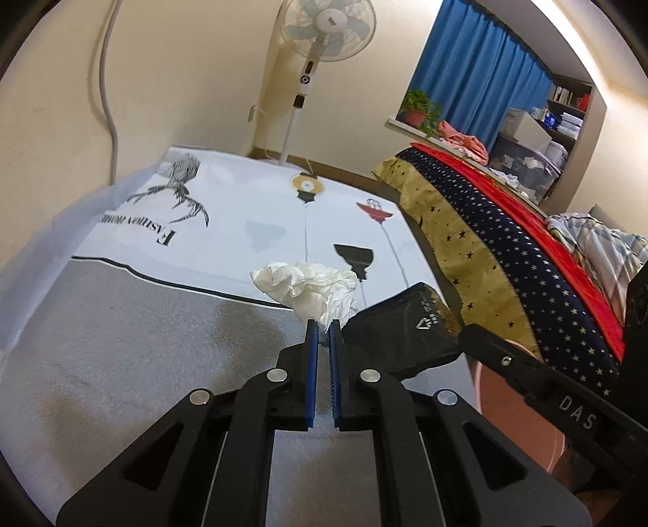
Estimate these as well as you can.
1. the camera and the crumpled white tissue @ (312, 289) more than 11cm apart? Reply YES or NO.
YES
2. How far is the starred cover @ (506, 243) beyond the spot at (136, 130) as seen from the camera? Report lengths in centimetres.
18.2cm
3. Estimate how far from the lens the spot at (130, 309) is. Report lengths in centimetres.
16.9cm
4. how far away is the crumpled white tissue @ (312, 289) from the spot at (130, 309)
Report lengths in centimetres.
16.8cm
5. Checking: how far is the spot at (270, 233) from my camera right now? Report lengths in centimetres.
31.7cm
6. closest to cam between the spot at (388, 95) and the spot at (206, 393)?
the spot at (206, 393)
7. Who's farther from the camera here, the spot at (135, 138) or the spot at (382, 403)?
the spot at (135, 138)
